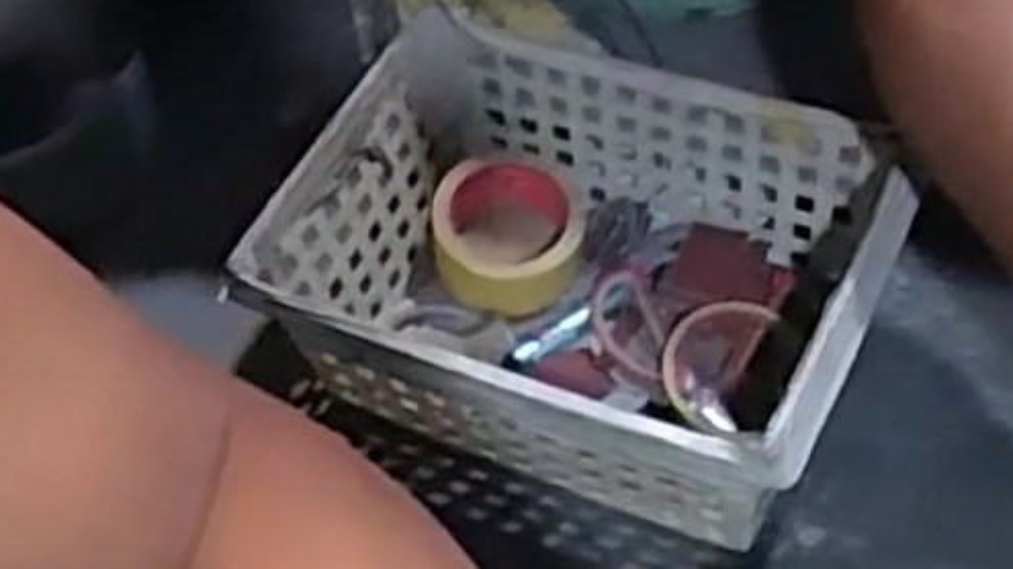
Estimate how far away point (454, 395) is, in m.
0.774
